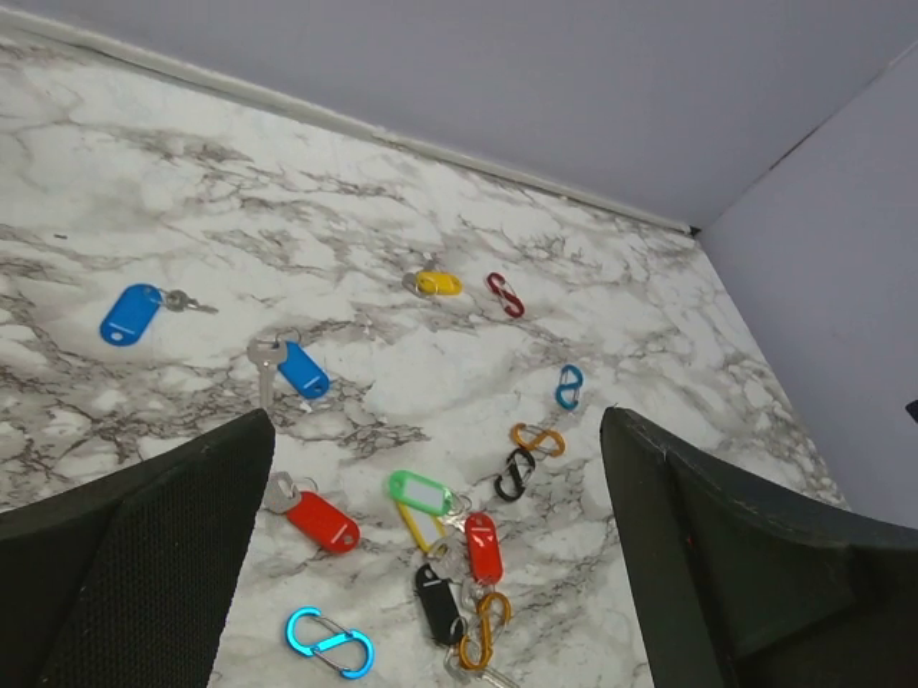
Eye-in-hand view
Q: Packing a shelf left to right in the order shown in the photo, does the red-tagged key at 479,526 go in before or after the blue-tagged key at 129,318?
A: after
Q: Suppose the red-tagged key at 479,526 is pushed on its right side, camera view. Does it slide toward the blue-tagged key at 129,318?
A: yes
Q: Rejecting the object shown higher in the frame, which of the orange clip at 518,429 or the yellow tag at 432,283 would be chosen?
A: the orange clip
